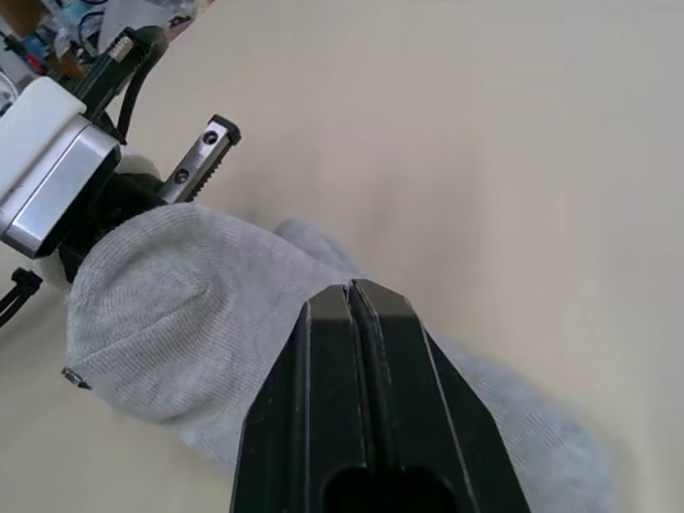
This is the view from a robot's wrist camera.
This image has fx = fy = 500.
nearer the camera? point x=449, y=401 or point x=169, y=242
point x=449, y=401
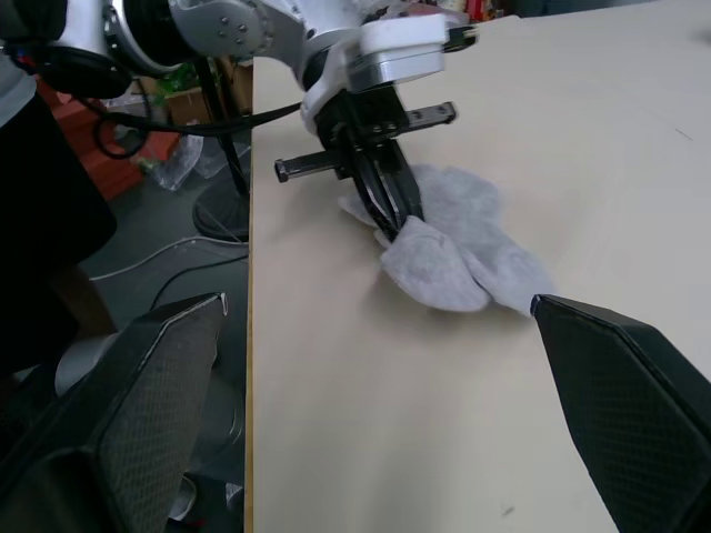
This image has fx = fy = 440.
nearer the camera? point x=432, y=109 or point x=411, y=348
point x=411, y=348
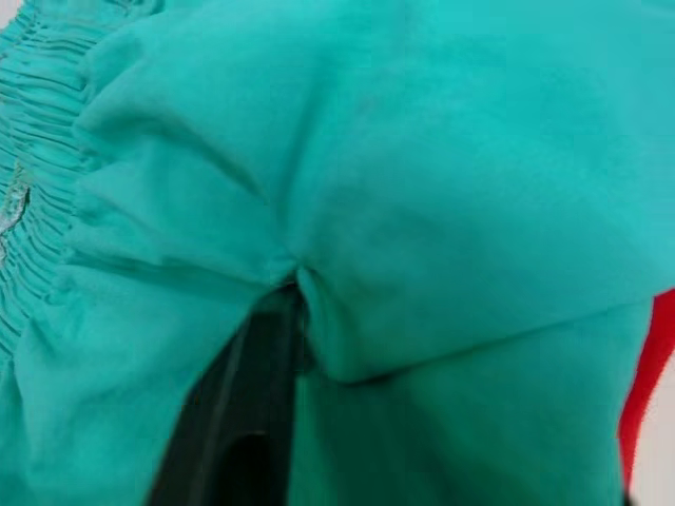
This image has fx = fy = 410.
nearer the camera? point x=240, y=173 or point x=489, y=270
point x=489, y=270
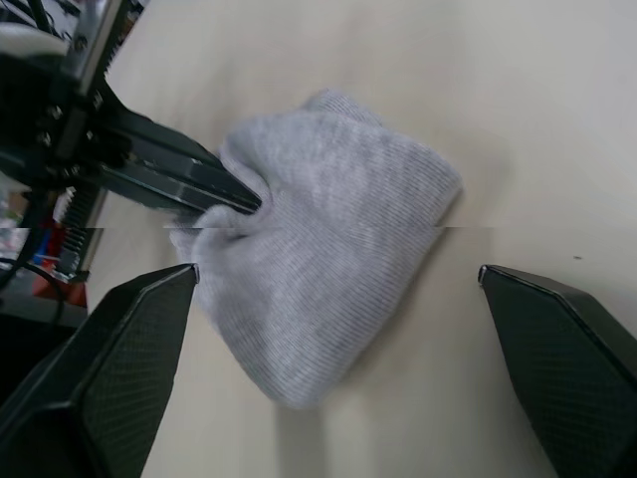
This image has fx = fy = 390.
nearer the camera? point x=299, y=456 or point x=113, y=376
point x=113, y=376
